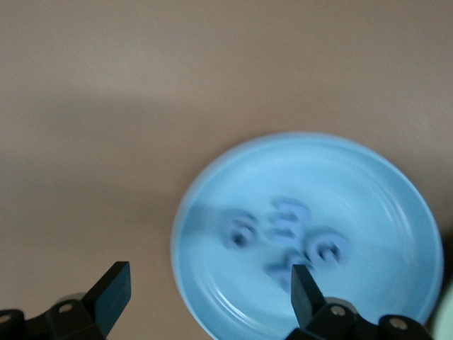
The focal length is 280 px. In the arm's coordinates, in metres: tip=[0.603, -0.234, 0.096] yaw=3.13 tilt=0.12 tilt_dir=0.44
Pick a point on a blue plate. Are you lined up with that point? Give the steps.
Blue plate: at (396, 212)
Going straight down, the gripper lands at: (227, 230)
Offset right in the picture ~ 0.140 m
Offset up in the picture ~ 0.020 m
Picture right, in the arm's axes = (cos(yaw), sin(yaw)) = (cos(3.13), sin(3.13)) = (-1.000, 0.012)
Picture up, in the arm's axes = (-sin(yaw), cos(yaw)) = (-0.012, -1.000)
Move = offset right * picture right + offset up * picture up = 0.140 * (-1.000, 0.012) + 0.020 * (-0.012, -1.000) = (-0.140, -0.018) m
New position = tip + move = (0.603, -0.234) + (-0.140, -0.018) = (0.463, -0.252) m
Length of the move = sqrt((-0.140)**2 + (-0.018)**2) = 0.141 m
Lined up (within 0.02 m)? 0.141 >= 0.02, so no
